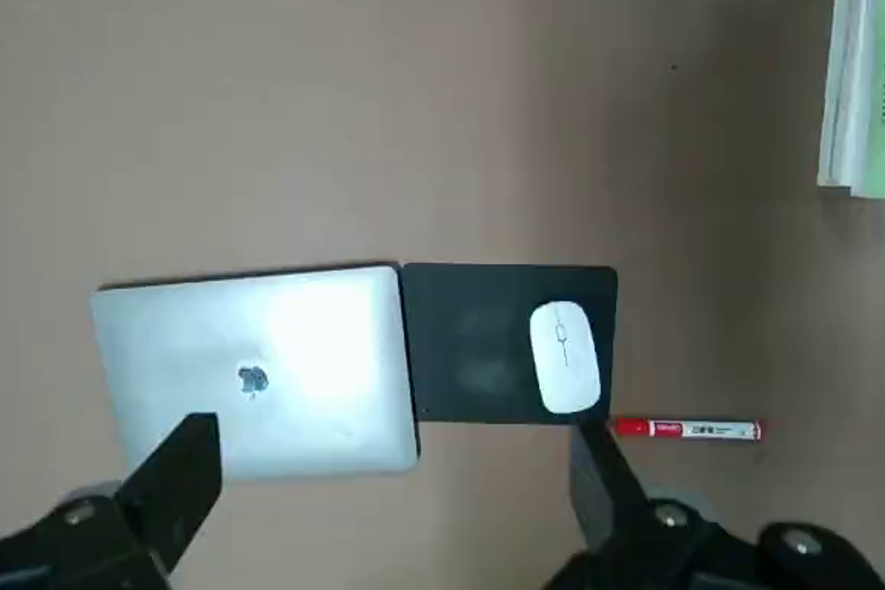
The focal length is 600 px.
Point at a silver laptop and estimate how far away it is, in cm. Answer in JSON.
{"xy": [294, 358], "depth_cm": 59.1}
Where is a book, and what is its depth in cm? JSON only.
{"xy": [870, 120], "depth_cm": 49.5}
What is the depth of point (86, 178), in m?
0.577
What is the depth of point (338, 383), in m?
0.593
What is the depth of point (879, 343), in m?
0.573
